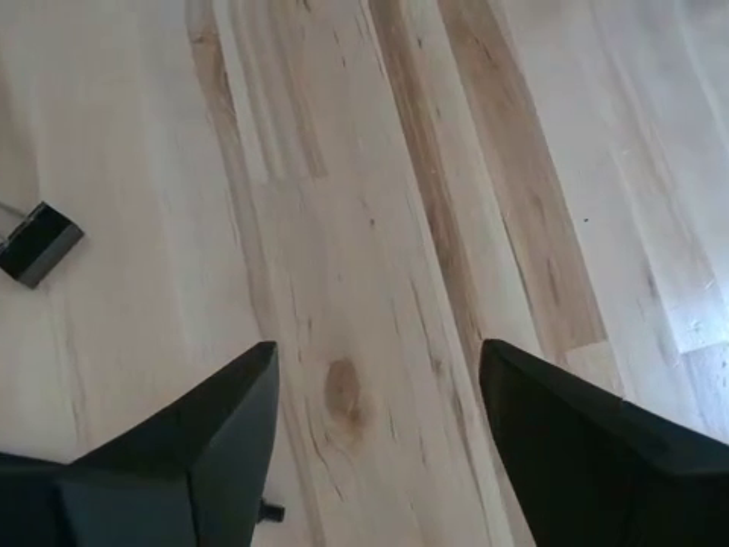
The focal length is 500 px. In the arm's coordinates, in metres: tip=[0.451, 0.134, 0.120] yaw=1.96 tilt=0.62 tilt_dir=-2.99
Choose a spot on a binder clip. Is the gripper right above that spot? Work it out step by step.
Binder clip: pixel (32, 249)
Spot straight below the gripper: (316, 377)
Gap right in the picture ~ -0.122 m
Gap up in the picture ~ 0.050 m
Picture right, in the arm's axes = (cos(yaw), sin(yaw)) = (cos(1.96), sin(1.96)) = (-0.379, 0.925)
Picture up, in the arm's axes = (-sin(yaw), cos(yaw)) = (-0.925, -0.379)
Move = gap right * picture right + gap up * picture up = -0.122 * (-0.379, 0.925) + 0.050 * (-0.925, -0.379) = (0.000, -0.132) m
Target = tip + move = (0.451, 0.134) + (0.000, -0.132) = (0.451, 0.002) m
Length of the move = sqrt(0.000**2 + (-0.132)**2) = 0.132 m
Lined up (within 0.02 m)? 0.132 >= 0.02, so no
